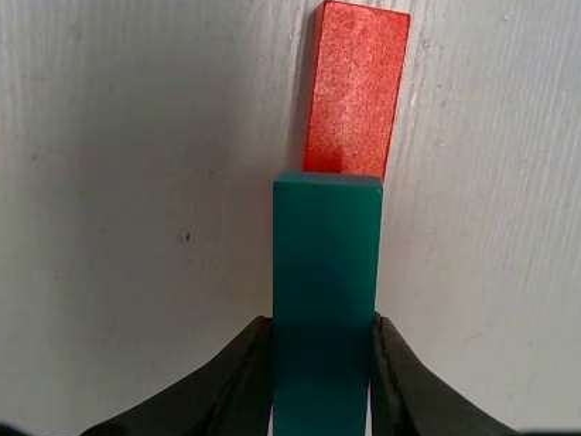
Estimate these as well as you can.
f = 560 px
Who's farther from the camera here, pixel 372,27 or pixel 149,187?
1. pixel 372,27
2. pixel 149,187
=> 2.
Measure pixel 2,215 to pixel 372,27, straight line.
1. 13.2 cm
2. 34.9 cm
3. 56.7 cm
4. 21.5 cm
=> 1.
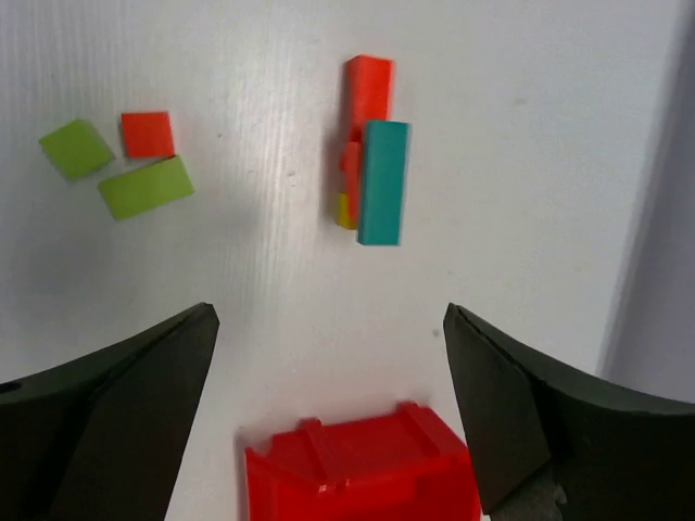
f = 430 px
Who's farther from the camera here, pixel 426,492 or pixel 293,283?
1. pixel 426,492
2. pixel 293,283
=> 1.
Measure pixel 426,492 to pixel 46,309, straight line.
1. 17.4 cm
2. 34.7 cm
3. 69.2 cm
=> 2.
